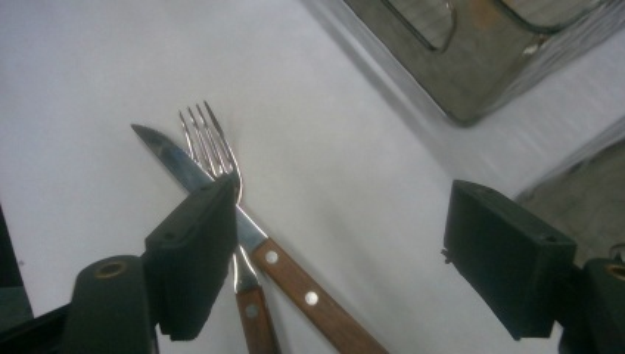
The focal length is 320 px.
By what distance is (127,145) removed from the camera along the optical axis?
197mm

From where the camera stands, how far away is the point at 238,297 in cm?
15.9

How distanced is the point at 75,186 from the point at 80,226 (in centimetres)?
2.5

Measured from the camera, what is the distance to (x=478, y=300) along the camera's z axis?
0.16 metres

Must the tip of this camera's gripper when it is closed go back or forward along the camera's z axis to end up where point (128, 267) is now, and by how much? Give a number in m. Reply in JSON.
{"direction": "back", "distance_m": 0.048}

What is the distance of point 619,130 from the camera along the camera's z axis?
177 mm

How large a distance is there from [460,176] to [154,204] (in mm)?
174

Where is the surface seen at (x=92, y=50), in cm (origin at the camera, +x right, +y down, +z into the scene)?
(-15.4, -8.8, 22.3)

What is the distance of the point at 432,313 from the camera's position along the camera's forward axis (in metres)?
0.16

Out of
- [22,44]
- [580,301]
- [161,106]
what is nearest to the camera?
[580,301]

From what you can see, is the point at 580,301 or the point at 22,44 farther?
the point at 22,44

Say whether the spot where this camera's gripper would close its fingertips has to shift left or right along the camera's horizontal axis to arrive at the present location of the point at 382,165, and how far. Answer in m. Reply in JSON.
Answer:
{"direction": "right", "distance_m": 0.031}

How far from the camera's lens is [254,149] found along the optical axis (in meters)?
0.19

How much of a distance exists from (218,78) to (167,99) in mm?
36

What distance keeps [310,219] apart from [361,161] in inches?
1.75

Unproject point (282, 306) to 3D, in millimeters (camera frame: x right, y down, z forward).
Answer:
(-15, 65, 162)

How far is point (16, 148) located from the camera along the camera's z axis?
200 millimetres

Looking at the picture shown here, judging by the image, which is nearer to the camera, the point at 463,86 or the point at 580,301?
the point at 580,301

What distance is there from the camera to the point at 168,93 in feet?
0.68

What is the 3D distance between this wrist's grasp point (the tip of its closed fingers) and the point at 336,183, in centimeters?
6.9

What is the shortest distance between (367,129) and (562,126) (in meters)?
0.11

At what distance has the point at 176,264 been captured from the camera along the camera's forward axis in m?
0.06

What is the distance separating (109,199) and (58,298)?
0.185 feet

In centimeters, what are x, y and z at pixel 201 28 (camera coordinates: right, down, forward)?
(-7.8, -10.4, 22.3)

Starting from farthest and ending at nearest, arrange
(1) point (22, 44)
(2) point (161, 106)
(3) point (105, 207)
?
1. (1) point (22, 44)
2. (2) point (161, 106)
3. (3) point (105, 207)

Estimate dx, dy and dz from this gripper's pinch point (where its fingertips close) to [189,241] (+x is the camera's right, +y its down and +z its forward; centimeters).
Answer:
(-3.4, 0.7, -4.6)
